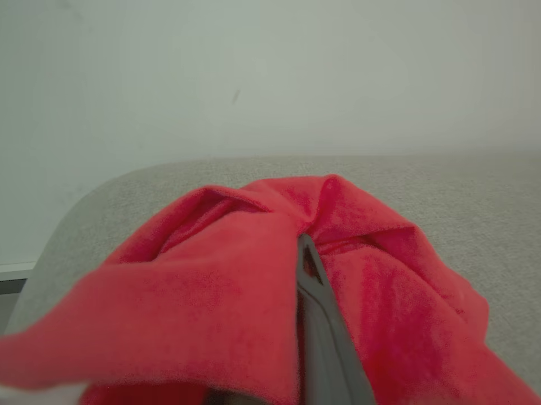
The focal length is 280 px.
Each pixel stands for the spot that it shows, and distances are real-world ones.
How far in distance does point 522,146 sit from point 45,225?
2.582 ft

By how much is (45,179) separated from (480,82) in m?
0.595

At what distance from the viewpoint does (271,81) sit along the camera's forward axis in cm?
33.3

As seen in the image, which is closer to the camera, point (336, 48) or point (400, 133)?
point (336, 48)

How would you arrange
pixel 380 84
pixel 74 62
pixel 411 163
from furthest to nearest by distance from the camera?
pixel 380 84 > pixel 74 62 > pixel 411 163

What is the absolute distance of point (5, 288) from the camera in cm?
47.4

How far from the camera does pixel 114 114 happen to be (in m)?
0.334

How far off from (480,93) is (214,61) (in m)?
0.364

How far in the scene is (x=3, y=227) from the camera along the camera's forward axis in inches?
16.01

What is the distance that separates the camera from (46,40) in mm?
280

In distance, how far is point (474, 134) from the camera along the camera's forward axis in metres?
0.415

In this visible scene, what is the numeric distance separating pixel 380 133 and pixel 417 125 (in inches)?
2.24

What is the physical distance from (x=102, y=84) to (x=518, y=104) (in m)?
0.563

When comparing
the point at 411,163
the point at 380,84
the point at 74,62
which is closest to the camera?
the point at 411,163

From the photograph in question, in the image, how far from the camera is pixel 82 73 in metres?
0.303

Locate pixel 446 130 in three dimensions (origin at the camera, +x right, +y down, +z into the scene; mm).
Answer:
(270, -112, 405)

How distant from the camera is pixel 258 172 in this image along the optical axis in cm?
21.7

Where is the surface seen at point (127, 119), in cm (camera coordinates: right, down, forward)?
(-16.7, -9.6, 34.0)

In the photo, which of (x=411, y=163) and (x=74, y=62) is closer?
(x=411, y=163)

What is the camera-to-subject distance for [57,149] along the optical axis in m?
0.349

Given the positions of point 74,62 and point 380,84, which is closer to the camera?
point 74,62

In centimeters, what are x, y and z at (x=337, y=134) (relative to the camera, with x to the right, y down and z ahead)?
(9.4, -9.7, 39.2)

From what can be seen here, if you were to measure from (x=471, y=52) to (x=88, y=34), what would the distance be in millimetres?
434
